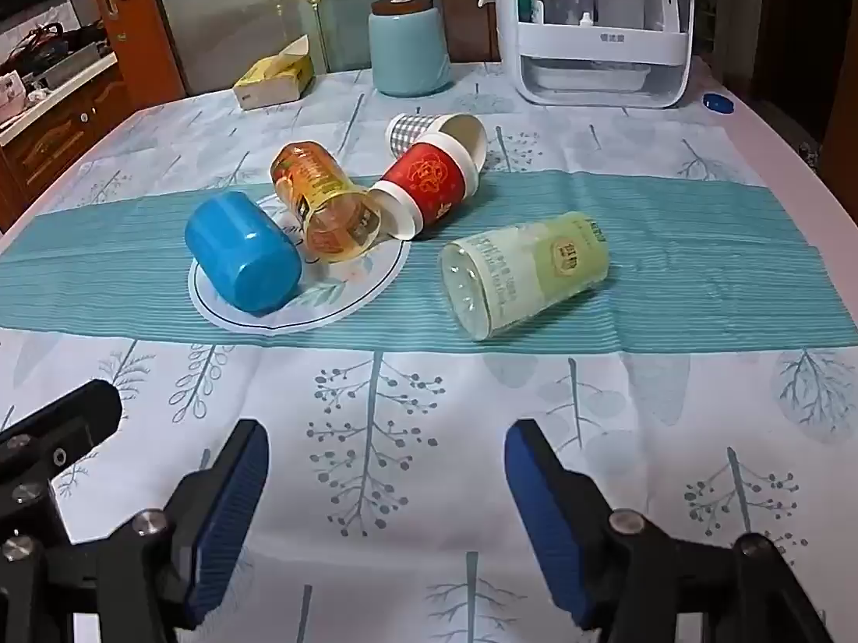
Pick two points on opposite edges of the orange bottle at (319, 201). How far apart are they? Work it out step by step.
Real size ≈ 5.3 cm
Edge pixels: (295, 215), (353, 183)
Size in the image = √((353 − 295)² + (215 − 183)²) = 66 px
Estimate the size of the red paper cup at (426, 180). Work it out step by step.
Real size ≈ 9.0 cm
Edge pixels: (381, 215), (466, 150)
Size in the image = √((466 − 381)² + (215 − 150)²) = 107 px
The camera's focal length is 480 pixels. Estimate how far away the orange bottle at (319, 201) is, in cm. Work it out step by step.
Distance = focal length × real size / size in the image = 480 × 5.3 / 66 = 38.5 cm
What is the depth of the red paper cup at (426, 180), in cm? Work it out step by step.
Distance = focal length × real size / size in the image = 480 × 9.0 / 107 = 40.4 cm
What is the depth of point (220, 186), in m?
0.521
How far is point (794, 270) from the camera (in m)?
0.308
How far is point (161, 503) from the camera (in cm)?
25.6
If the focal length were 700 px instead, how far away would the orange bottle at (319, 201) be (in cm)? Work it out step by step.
Distance = focal length × real size / size in the image = 700 × 5.3 / 66 = 56.2 cm
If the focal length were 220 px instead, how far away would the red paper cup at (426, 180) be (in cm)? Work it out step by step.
Distance = focal length × real size / size in the image = 220 × 9.0 / 107 = 18.5 cm
